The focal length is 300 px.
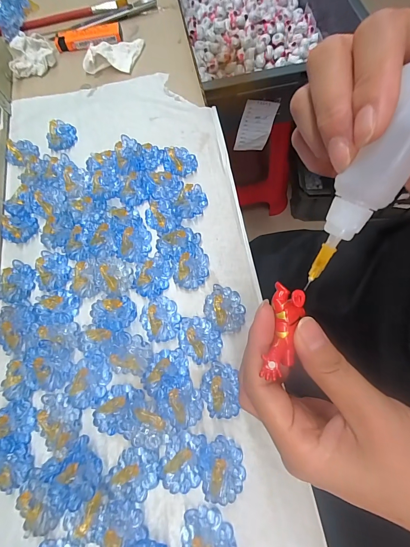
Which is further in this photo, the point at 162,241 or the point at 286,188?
the point at 286,188

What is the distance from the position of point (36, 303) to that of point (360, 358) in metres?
0.274

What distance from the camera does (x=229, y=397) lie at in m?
0.212

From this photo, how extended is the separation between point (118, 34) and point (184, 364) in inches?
15.36

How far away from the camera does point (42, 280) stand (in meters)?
0.252

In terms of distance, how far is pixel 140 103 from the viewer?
0.322m

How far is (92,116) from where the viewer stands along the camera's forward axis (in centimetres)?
32.2

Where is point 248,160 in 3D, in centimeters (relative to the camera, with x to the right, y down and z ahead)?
(12.5, -32.1, 83.9)

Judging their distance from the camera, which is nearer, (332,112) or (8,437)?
(332,112)

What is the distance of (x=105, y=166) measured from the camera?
294 millimetres

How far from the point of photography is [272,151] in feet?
2.705

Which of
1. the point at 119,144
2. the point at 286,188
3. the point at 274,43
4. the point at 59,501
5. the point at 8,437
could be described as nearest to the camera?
the point at 59,501

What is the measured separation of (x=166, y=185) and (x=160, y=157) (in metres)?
0.035

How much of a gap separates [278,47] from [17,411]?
0.771m

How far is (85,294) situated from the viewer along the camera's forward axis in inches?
9.70

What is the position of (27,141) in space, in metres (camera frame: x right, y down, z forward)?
(-0.189, -0.141, 0.315)

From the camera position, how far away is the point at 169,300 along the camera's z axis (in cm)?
24.2

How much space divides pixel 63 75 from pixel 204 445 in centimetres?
42.6

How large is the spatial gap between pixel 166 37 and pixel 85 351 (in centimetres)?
37.5

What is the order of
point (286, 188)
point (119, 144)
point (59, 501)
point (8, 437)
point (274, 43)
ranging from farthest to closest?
point (286, 188), point (274, 43), point (119, 144), point (8, 437), point (59, 501)

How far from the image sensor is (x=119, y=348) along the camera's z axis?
224mm

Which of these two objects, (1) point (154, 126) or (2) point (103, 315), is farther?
(1) point (154, 126)

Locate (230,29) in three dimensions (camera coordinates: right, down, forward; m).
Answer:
(0.054, -0.525, 0.638)
